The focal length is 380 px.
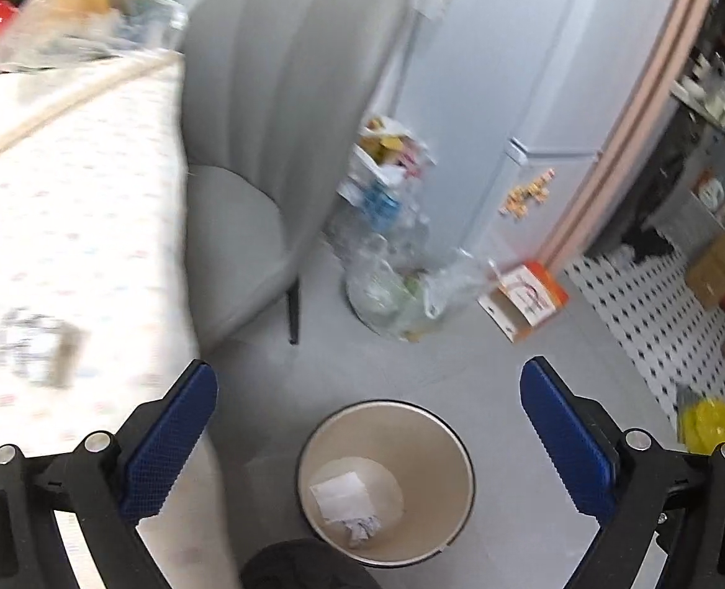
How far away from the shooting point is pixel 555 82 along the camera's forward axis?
656 millimetres

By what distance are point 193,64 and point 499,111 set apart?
712 mm

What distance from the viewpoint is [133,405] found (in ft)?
0.511

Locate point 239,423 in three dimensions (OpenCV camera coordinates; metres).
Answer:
(-0.297, 0.320, 0.865)

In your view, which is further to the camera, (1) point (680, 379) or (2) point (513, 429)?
(1) point (680, 379)

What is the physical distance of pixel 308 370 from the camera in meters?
0.997

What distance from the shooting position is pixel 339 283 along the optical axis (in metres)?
1.195

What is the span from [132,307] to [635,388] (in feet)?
5.195

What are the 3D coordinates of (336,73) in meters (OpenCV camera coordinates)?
(-0.040, -0.324, 0.495)

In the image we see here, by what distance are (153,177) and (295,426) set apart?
0.761m

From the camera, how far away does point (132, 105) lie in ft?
1.035

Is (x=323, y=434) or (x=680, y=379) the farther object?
(x=680, y=379)

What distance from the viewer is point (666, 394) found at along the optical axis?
118.0 centimetres

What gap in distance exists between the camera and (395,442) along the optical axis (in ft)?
2.010

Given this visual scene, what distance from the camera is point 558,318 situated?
131.2cm

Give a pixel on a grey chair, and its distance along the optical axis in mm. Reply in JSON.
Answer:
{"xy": [274, 119], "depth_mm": 640}

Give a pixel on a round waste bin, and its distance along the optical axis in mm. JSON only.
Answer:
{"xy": [454, 485], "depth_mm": 509}

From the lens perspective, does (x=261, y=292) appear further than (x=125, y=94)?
Yes

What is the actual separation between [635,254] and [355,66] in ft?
6.332
